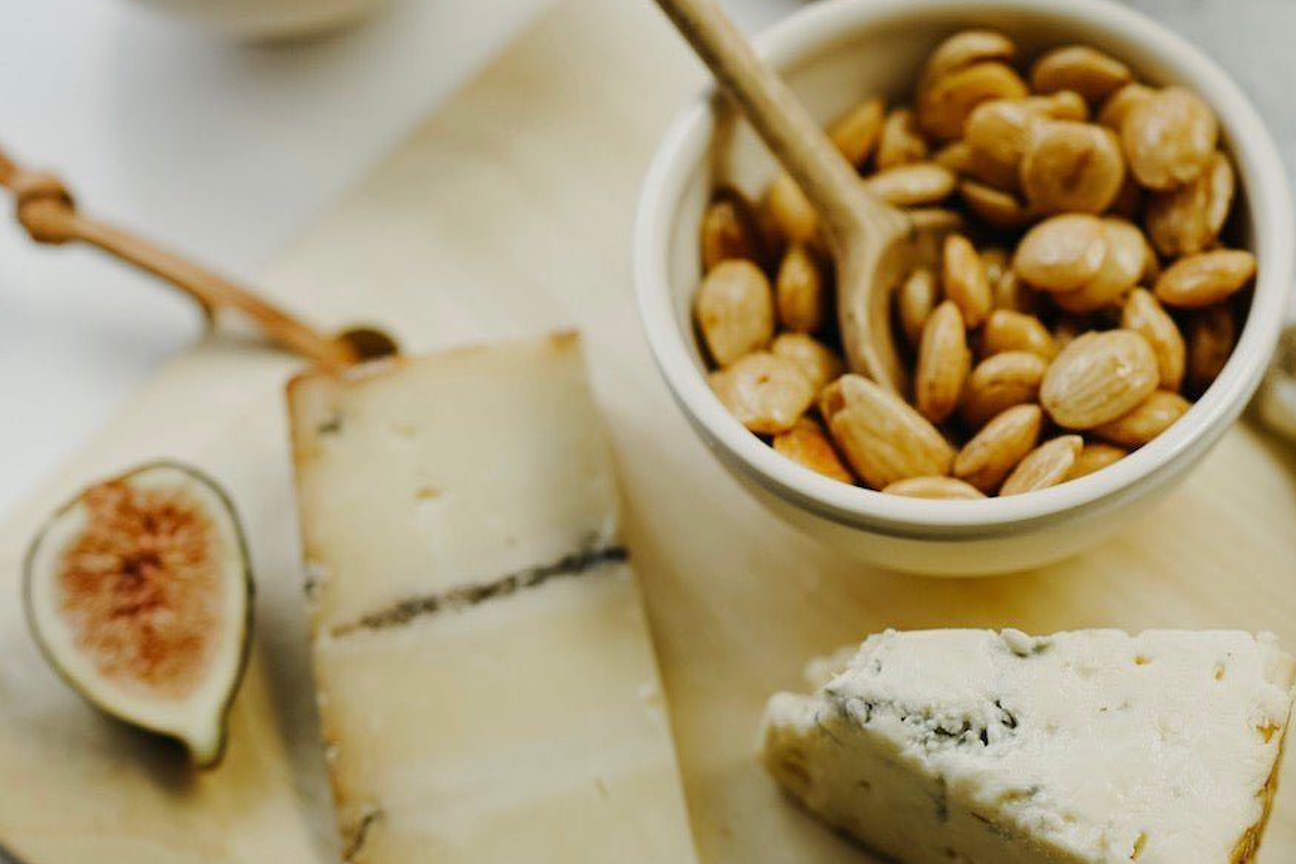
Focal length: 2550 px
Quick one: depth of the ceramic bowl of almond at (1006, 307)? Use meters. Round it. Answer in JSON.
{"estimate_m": 0.46}
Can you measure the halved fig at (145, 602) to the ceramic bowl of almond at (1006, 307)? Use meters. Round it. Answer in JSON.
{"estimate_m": 0.17}
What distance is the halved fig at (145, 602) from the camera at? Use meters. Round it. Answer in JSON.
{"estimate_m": 0.47}
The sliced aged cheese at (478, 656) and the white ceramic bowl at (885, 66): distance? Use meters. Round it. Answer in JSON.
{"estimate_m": 0.14}
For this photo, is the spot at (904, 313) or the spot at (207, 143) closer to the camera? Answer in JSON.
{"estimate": "spot at (904, 313)"}
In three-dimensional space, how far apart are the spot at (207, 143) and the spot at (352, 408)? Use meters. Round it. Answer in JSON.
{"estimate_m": 0.10}
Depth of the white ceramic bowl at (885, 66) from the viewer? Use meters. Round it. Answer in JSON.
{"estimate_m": 0.49}
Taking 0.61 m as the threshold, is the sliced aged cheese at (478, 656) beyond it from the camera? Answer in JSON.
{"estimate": false}
